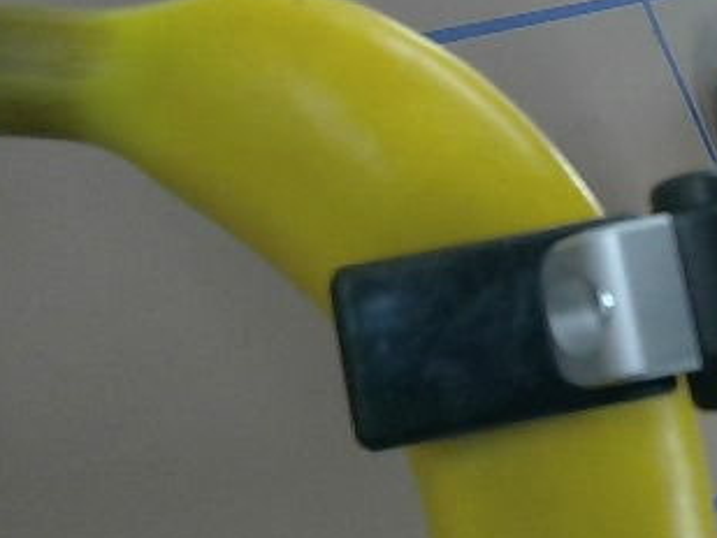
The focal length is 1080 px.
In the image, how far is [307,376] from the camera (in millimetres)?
584

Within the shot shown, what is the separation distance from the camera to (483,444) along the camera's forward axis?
0.132 metres

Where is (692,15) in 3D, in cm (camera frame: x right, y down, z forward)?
(31.2, -23.9, 98.0)

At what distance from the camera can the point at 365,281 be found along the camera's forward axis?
12.3cm

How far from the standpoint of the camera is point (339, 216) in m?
0.131

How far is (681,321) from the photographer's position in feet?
0.374

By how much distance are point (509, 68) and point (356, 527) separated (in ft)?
1.191

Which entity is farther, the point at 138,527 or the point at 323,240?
the point at 138,527

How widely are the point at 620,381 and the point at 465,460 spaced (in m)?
0.026

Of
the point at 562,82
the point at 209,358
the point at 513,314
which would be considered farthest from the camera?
the point at 562,82

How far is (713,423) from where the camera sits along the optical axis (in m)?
0.815

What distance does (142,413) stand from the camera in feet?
1.701

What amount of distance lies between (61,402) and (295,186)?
39.0 centimetres

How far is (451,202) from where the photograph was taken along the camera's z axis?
5.09 inches

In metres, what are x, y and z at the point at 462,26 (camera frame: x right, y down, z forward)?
(0.073, -0.171, 0.755)

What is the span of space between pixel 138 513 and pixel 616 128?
0.506 metres

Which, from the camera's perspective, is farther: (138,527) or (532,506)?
(138,527)

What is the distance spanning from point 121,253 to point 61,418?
8.5 centimetres

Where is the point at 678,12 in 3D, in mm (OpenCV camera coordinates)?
(294, -237, 965)

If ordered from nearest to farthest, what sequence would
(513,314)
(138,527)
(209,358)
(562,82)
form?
(513,314) → (138,527) → (209,358) → (562,82)

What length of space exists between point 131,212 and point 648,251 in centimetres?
45.5

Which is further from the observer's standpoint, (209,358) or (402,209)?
(209,358)

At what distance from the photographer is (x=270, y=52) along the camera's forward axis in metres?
0.135
